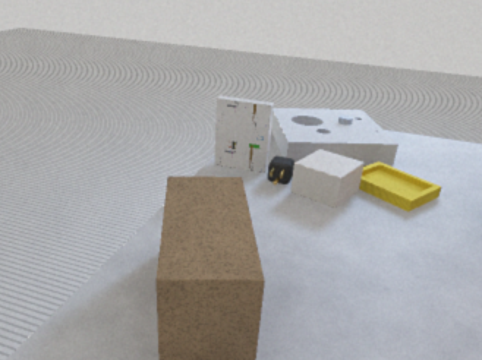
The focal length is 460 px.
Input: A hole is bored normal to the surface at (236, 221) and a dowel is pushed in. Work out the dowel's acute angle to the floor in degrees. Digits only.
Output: 90
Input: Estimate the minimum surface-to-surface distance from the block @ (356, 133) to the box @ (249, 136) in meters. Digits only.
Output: 0.035
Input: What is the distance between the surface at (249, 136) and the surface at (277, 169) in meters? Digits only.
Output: 0.057
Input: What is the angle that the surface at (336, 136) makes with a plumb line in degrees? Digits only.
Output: 89
